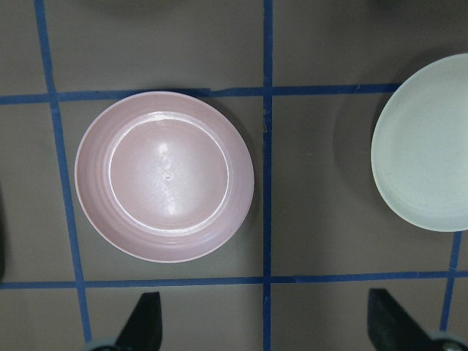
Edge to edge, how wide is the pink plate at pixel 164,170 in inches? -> 8 inches
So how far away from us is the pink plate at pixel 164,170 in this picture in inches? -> 15 inches
